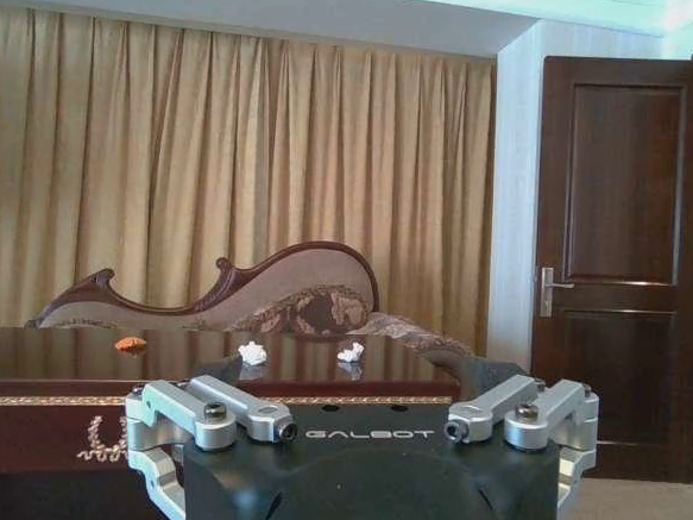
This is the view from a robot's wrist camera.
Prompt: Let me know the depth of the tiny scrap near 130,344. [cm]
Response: Approx. 95.0 centimeters.

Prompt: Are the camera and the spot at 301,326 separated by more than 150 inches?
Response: No.

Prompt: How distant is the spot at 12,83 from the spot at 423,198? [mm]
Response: Approx. 2555 millimeters.

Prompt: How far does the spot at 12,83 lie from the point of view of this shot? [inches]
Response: Approx. 101.0 inches.

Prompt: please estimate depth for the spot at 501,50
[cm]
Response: Approx. 274.4 centimeters.

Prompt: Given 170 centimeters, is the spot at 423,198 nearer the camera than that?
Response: No.

